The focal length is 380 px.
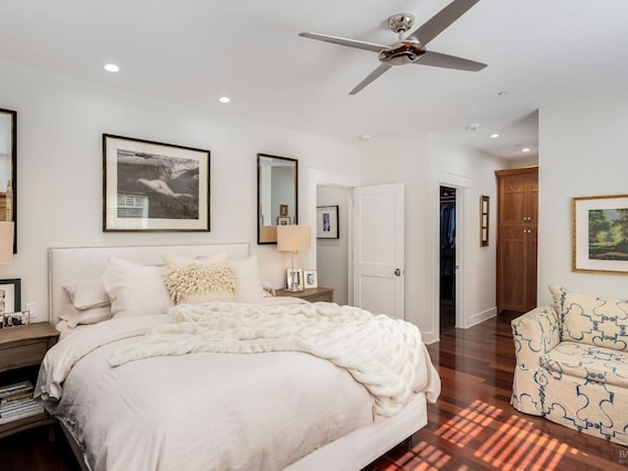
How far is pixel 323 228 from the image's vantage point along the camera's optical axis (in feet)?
20.0

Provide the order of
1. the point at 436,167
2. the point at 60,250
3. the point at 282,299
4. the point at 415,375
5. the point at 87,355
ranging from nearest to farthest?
the point at 87,355
the point at 415,375
the point at 60,250
the point at 282,299
the point at 436,167

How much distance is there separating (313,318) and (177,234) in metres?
1.75

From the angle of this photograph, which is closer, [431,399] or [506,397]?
[431,399]

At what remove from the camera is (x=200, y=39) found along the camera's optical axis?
2.40 metres

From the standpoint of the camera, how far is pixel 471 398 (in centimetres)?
315

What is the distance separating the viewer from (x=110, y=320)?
2.58m

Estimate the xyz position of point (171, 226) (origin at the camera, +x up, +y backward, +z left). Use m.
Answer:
(0.09, -3.55, 1.35)

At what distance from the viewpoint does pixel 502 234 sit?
6.11 m

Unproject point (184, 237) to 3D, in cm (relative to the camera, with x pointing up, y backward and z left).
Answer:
(-2, -364, 127)

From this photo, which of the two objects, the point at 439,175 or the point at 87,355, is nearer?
the point at 87,355

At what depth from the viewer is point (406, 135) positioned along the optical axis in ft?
15.8

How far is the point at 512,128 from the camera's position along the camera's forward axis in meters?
4.53

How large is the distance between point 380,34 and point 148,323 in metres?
2.32

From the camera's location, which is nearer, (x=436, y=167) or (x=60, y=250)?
(x=60, y=250)

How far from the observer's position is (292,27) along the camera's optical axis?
2257mm

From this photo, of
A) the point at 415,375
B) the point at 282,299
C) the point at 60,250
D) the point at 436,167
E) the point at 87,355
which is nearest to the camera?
the point at 87,355

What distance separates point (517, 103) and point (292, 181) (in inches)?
96.9

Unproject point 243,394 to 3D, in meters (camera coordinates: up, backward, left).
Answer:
(-0.66, -1.57, 0.29)

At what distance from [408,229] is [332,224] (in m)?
1.42

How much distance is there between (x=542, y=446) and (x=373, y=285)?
2814 mm

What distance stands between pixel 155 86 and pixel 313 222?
7.82 feet

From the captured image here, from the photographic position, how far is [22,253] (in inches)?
108
